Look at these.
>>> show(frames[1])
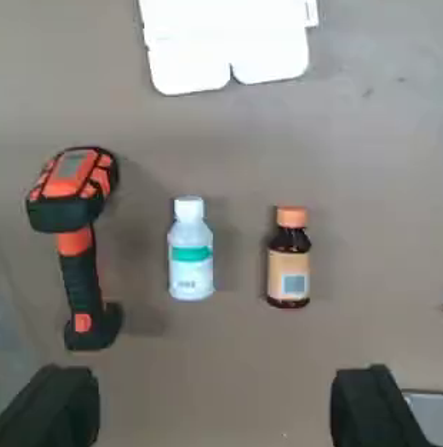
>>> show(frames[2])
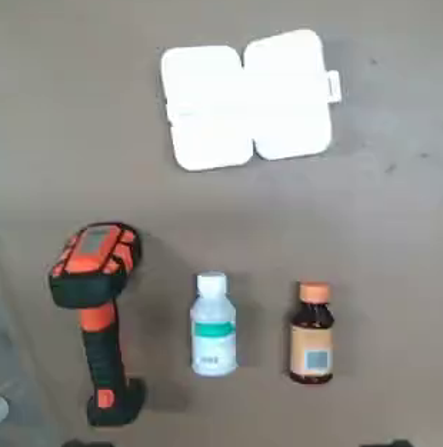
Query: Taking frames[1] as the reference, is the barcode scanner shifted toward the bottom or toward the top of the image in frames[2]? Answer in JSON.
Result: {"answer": "toward the bottom"}
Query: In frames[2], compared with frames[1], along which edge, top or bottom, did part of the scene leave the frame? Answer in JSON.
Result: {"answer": "bottom"}
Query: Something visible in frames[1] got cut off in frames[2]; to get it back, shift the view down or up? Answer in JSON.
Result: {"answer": "down"}
